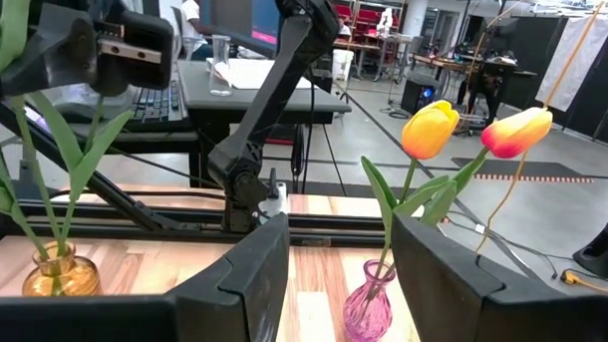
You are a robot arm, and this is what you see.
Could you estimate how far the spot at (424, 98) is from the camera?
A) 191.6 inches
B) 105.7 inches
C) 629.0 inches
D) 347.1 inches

A)

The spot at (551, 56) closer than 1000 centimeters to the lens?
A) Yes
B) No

A)

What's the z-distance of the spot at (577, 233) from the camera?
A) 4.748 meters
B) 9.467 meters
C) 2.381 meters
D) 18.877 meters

C)

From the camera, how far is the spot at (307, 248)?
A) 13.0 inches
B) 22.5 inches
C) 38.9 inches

B)

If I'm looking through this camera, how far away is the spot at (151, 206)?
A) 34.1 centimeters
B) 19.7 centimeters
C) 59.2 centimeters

C)

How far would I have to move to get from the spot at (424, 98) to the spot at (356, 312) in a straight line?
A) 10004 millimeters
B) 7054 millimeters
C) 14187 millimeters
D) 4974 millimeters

D)

